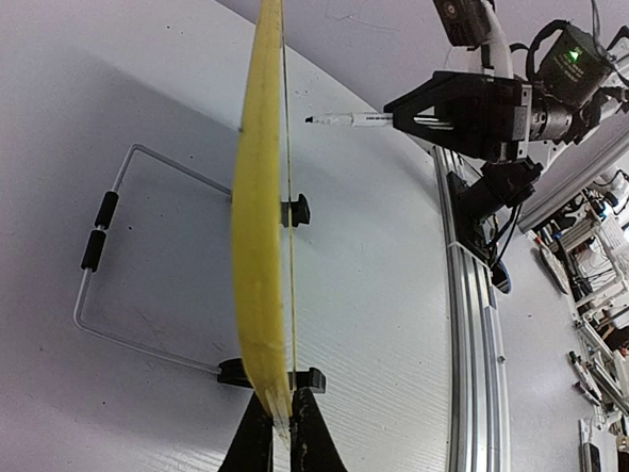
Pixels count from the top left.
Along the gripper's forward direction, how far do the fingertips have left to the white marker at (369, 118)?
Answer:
19.0 cm
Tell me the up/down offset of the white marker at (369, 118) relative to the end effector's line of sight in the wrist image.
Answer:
4.3 cm up
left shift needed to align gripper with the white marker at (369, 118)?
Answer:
no
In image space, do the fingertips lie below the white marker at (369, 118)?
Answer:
yes
